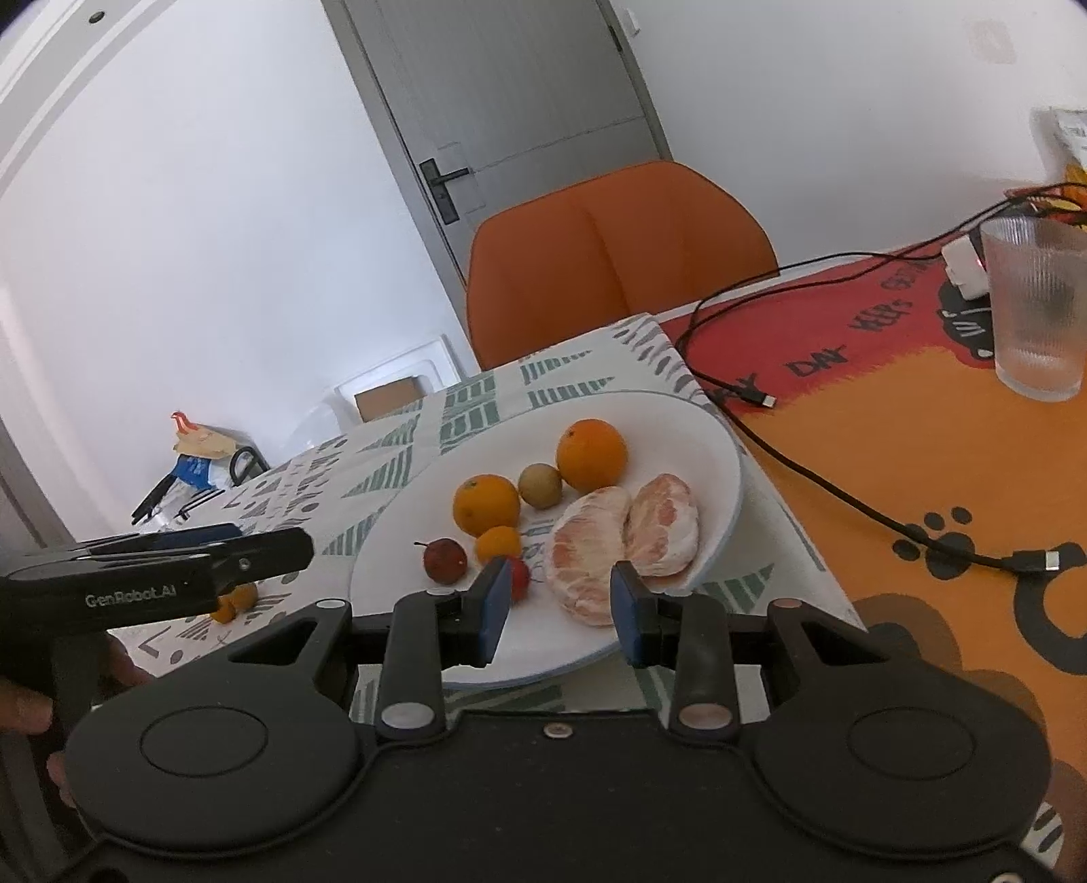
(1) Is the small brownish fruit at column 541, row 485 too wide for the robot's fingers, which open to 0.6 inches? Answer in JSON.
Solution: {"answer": true}
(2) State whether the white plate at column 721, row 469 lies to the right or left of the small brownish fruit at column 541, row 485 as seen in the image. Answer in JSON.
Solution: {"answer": "right"}
